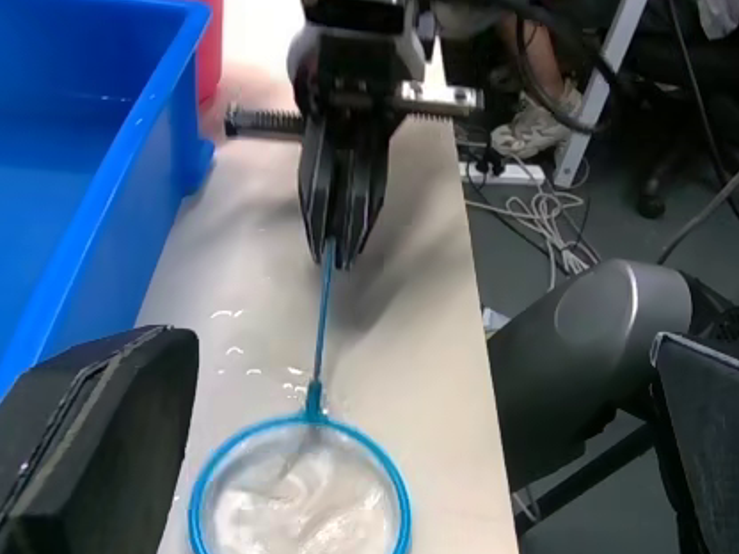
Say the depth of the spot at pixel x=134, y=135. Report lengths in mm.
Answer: 232 mm
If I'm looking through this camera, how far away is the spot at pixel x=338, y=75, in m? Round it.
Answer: 0.28 m
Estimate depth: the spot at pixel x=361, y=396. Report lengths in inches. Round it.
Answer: 10 in
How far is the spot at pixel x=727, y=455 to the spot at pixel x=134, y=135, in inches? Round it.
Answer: 8 in
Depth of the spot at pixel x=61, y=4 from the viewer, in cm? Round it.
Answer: 32 cm
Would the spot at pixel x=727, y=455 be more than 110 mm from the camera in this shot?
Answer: no
